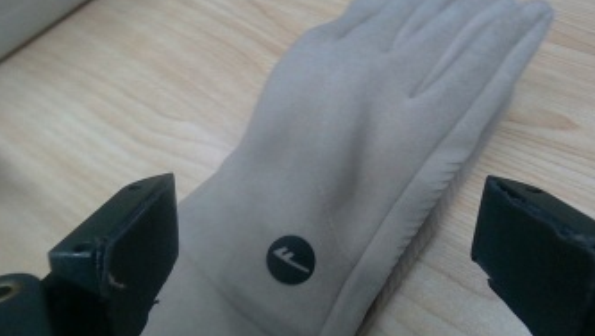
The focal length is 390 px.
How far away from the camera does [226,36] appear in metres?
0.229

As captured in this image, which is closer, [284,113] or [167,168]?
[284,113]

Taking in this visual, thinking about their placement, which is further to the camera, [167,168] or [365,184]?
[167,168]

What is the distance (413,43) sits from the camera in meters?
0.163

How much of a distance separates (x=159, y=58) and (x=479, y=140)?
17.4 centimetres

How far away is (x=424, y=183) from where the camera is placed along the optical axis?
0.135 meters

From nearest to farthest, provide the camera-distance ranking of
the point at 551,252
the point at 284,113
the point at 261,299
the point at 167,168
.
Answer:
the point at 551,252 < the point at 261,299 < the point at 284,113 < the point at 167,168

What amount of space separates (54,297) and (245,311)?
0.063m

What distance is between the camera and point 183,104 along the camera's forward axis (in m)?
0.201

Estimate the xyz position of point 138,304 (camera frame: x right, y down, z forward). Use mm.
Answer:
(-32, 28, 77)

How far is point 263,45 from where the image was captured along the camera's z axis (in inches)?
8.75

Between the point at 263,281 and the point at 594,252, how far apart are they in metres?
0.085

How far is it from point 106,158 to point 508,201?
0.171 metres

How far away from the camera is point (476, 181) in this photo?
0.166m

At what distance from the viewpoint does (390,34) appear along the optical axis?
0.556ft

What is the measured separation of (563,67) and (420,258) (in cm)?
13.2

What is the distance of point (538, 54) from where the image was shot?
0.206 meters

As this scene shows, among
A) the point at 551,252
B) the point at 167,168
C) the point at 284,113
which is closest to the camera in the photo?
the point at 551,252

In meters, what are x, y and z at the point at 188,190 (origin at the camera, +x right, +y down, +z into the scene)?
(-0.049, 0.010, 0.172)

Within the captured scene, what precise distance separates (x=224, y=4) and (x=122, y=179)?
0.437 feet

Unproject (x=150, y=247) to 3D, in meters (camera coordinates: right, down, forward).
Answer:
(-0.032, 0.017, 0.083)

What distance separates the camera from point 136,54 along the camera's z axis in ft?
0.737

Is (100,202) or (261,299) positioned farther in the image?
(100,202)
